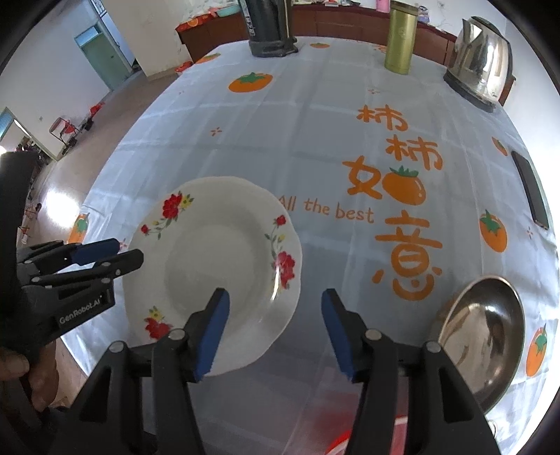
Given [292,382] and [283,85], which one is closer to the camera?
[292,382]

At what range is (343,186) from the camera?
21.9cm

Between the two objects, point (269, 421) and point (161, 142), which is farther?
point (161, 142)

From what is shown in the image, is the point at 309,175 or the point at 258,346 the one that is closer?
the point at 258,346

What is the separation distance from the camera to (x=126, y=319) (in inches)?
8.19

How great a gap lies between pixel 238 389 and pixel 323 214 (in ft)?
0.63

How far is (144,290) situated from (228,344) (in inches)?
4.10

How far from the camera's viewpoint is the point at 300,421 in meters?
0.14

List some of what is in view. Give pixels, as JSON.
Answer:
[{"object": "steel kettle", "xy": [481, 73]}, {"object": "black appliance", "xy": [269, 31]}, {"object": "steel bowl", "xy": [486, 332]}, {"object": "dark phone", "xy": [532, 189]}, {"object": "gold flask", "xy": [399, 38]}]

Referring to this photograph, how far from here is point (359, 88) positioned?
0.28 meters

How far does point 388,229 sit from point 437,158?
147mm

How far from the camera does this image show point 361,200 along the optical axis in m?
0.21

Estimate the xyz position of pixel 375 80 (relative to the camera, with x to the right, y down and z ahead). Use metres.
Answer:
(0.195, -0.306, 0.292)

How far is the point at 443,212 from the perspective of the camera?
0.611ft

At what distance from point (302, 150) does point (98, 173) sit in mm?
2706

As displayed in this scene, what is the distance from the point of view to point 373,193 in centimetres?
21.0

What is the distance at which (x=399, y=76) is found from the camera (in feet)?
0.96

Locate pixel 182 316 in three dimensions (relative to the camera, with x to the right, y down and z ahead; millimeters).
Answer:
(-87, 74, 183)
